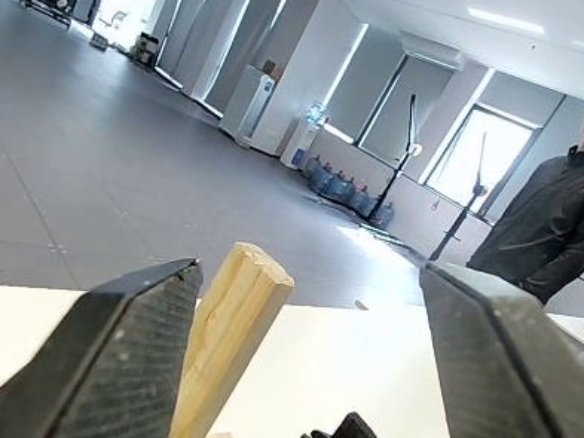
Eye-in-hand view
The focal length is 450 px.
### What is the depth value of the spot at pixel x=428, y=267?
A. 43 mm
B. 94 mm
B

### what depth is the spot at pixel x=104, y=315 at
A. 66 mm
B. 31 mm
C. 14 mm
A

### What's the z-distance of the spot at pixel x=253, y=336 from the camera?
A. 127 mm
B. 203 mm
C. 79 mm
B

### What depth does the camera see the spot at pixel x=161, y=314 at?
A. 39 mm
B. 80 mm
C. 163 mm
B

### Estimate, in the real 3D scene, the distance from the spot at pixel x=505, y=352 to the spot at pixel x=189, y=272.
A. 28 mm
B. 41 mm
C. 61 mm
D. 18 mm
C

### Which of the two, the spot at pixel x=505, y=352 or the spot at pixel x=189, y=272, is further from the camera?
A. the spot at pixel x=505, y=352
B. the spot at pixel x=189, y=272
B

### The spot at pixel x=428, y=267 from the spot at pixel x=104, y=315, distance?
A. 11 mm
B. 35 mm
C. 63 mm
D. 19 mm
C

### Give an estimate of the distance between the spot at pixel x=161, y=314 and the spot at pixel x=253, y=336.
A. 129 mm
B. 77 mm
C. 215 mm
A

